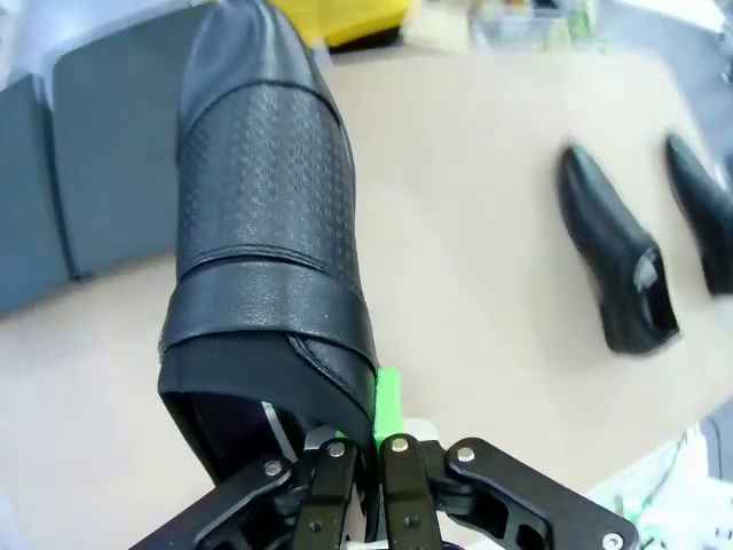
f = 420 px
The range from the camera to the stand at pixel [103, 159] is 13.4 inches.
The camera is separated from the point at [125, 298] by 16.0 inches.
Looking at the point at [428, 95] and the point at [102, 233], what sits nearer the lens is the point at [102, 233].
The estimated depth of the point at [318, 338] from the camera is 4.5 inches.
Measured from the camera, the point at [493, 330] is 17.7 inches away.
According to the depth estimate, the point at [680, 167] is 19.3 inches from the camera.
